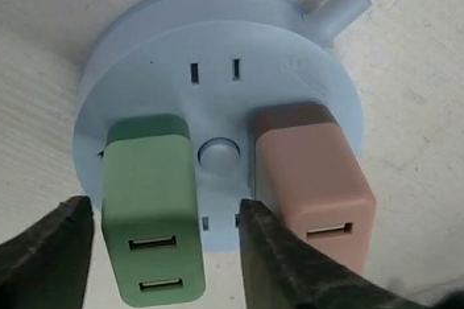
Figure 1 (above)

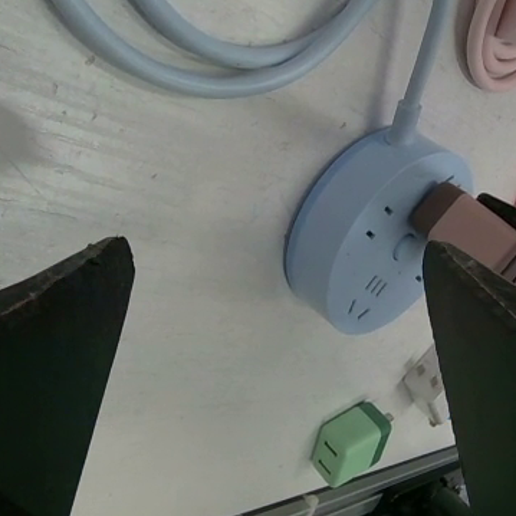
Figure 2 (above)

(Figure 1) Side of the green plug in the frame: left.
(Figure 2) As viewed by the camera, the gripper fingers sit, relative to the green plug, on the left.
